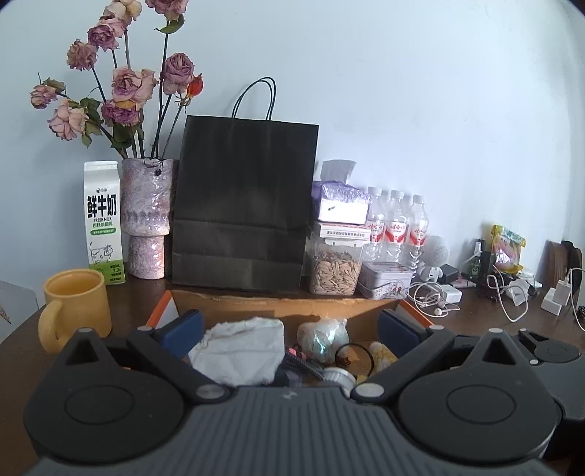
Q: How far into the scene is the spot at 472,70, counting from the camera?
1) 12 inches
2) 23 inches
A: 2
Q: i need the depth for the spot at 359,103
1) 39 inches
2) 22 inches
A: 2
Q: So which is further, the spot at 449,311 or the spot at 390,123?
1) the spot at 449,311
2) the spot at 390,123
A: 2
Q: Now determine: the spot at 402,248 or the spot at 286,418, which is farther from the camera?
1) the spot at 286,418
2) the spot at 402,248
A: 2
Q: Estimate how far from the lens the spot at 289,239 is.
1) 38 inches
2) 71 inches
3) 11 inches
4) 20 inches
A: 4
